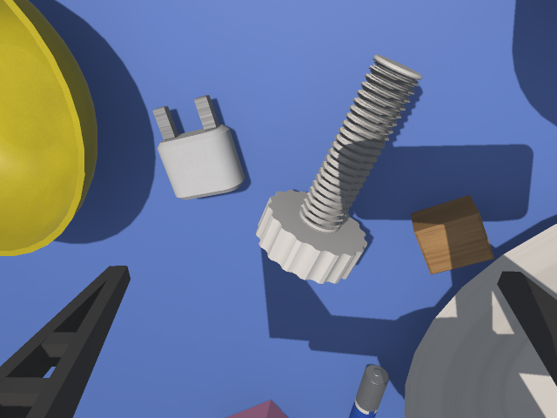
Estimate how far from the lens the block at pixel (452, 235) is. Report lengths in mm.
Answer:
The block at pixel (452, 235) sits about 172 mm away.
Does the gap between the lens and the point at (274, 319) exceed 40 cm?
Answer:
No.
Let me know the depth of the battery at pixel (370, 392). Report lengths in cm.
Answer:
Somewhere near 23 cm.
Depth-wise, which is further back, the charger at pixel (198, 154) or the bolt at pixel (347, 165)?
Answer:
The more distant is the charger.
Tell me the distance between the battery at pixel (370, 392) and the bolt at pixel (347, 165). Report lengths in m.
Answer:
Approximately 0.15 m.
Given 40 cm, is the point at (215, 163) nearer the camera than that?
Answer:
Yes.
